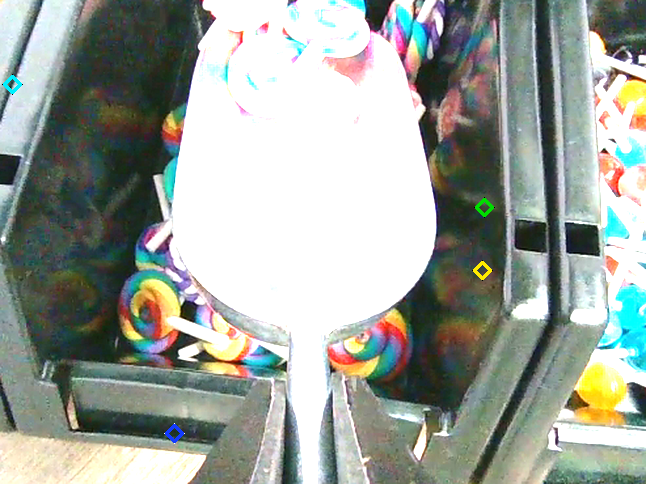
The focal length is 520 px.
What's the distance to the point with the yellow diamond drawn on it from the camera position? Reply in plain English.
The distance from the camera to the point with the yellow diamond drawn on it is 117 mm.
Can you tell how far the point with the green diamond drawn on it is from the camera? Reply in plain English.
The camera is separated from the point with the green diamond drawn on it by 123 mm.
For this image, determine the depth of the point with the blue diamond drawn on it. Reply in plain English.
As far as I can tell, the point with the blue diamond drawn on it is 134 mm from the camera.
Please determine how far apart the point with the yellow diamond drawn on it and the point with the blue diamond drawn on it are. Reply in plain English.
The point with the yellow diamond drawn on it and the point with the blue diamond drawn on it are 88 mm apart.
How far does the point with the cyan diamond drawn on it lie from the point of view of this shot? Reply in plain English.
The z-distance from the camera to the point with the cyan diamond drawn on it is 112 mm.
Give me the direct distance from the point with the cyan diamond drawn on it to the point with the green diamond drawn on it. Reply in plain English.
In the real scene, the point with the cyan diamond drawn on it and the point with the green diamond drawn on it are separated by 113 mm, point to point.
